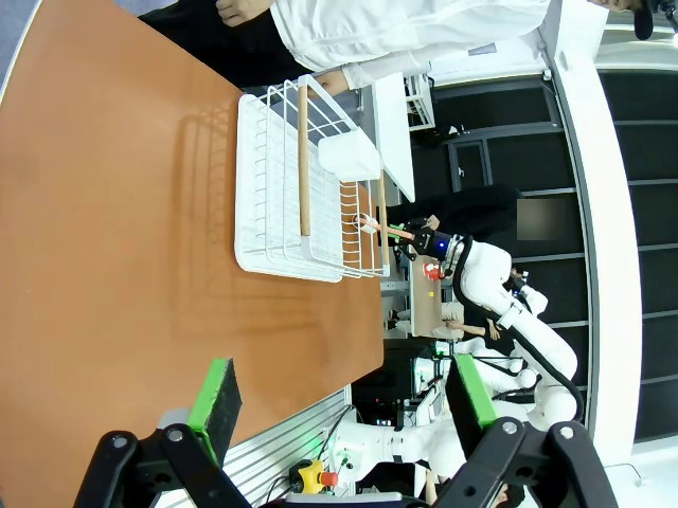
Prompt: What's the range from the camera to the spot at pixel (266, 37)? Give it in cm. Answer in JSON.
Response: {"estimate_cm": 73.4}

Prompt: between the table at (106, 265) and the spot at pixel (183, 104) which is further from camera
Answer in JSON.
Response: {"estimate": "spot at pixel (183, 104)"}

Prompt: From the camera, how far is the spot at pixel (573, 155)? Give it in cm. Answer in JSON.
Response: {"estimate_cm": 308.2}

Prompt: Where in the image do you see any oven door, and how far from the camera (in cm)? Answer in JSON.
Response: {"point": null, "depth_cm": null}

